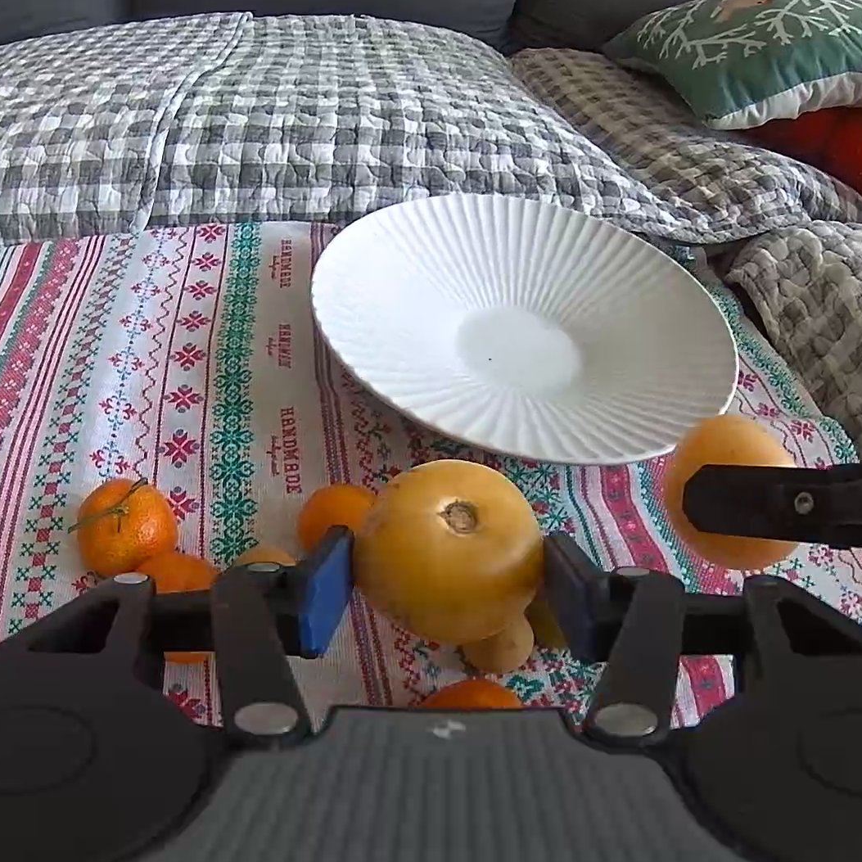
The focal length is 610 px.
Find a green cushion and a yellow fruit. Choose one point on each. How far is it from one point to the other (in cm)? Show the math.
Green cushion: at (750, 57), depth ≈ 44.4 cm
Yellow fruit: at (449, 541), depth ≈ 14.1 cm
Difference across the image ≈ 44.5 cm
Depth difference = 44.4 - 14.1 = 30.3 cm
Straight-line distance = √(difference across the image² + depth difference²) = √(44.5² + 30.3²) = 53.8 cm
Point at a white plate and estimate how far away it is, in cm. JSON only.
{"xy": [522, 327], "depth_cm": 33.2}
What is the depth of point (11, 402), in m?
0.243
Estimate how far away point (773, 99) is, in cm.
44.5
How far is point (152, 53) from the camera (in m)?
0.508
